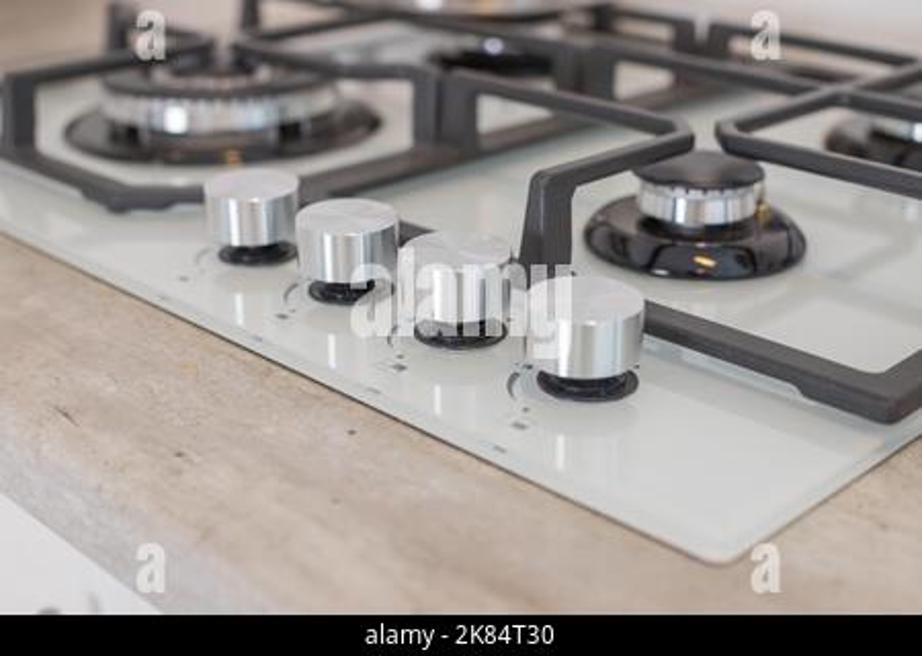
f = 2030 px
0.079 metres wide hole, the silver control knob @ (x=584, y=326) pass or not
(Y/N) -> Y
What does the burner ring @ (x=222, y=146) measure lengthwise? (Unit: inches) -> It comes to about 5.6 inches.
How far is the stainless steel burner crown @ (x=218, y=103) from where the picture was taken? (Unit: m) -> The camera is 0.930 metres from the stainless steel burner crown @ (x=218, y=103).
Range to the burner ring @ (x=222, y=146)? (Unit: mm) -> Somewhere near 926 millimetres.
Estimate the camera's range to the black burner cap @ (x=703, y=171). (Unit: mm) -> Close to 805 millimetres.
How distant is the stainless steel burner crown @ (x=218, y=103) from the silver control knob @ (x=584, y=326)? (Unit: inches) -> ~12.3 inches
